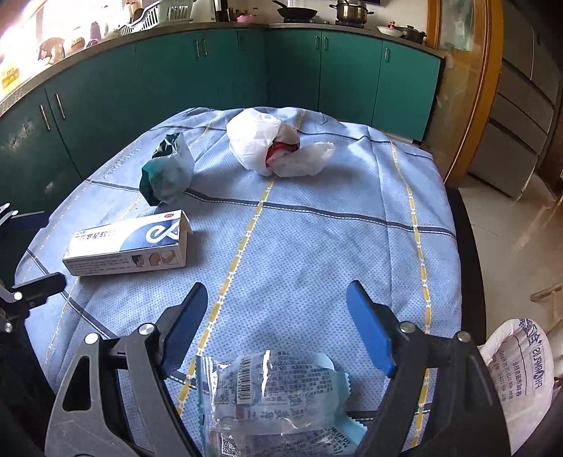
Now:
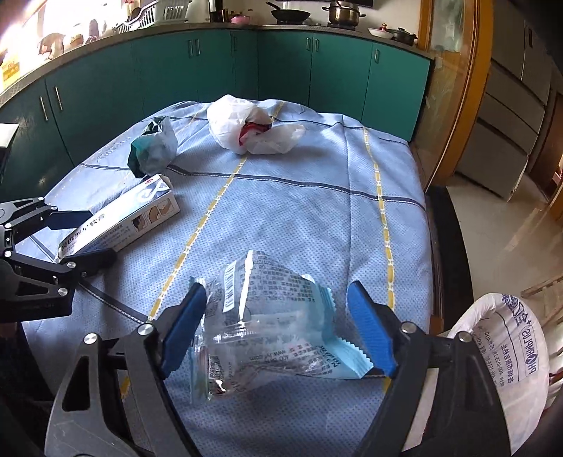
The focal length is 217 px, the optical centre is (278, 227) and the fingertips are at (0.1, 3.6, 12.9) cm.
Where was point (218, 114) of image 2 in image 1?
[241, 131]
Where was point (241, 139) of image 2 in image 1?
[268, 161]
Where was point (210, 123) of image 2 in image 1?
[232, 141]
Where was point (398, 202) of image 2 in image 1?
[433, 233]
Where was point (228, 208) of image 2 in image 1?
[262, 248]
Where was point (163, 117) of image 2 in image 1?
[175, 131]
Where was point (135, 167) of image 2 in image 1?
[149, 194]
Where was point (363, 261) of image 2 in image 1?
[403, 305]
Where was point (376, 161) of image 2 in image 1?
[408, 184]
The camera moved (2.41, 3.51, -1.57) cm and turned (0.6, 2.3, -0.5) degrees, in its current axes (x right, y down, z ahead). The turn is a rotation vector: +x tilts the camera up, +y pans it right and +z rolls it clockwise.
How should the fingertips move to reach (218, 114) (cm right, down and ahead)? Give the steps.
Match in image 1: (241, 131)
Lens distortion: too large to triangulate
Estimated depth: about 22.1 cm
Right of the camera: about -7.0 cm
Down from the camera: about -13.2 cm
From the fingertips = (right, down, depth) - fingertips = (-7.0, -13.2, 22.1) - (0.1, 3.6, 12.9) = (-7.1, -16.8, 9.2) cm
Between the fingers? no
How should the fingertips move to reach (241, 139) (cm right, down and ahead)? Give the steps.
Match in image 1: (268, 161)
Lens distortion: too large to triangulate
Estimated depth: about 23.3 cm
Right of the camera: about -4.2 cm
Down from the camera: about -10.2 cm
From the fingertips = (right, down, depth) - fingertips = (-4.2, -10.2, 23.3) - (0.1, 3.6, 12.9) = (-4.3, -13.8, 10.4) cm
Between the fingers? no
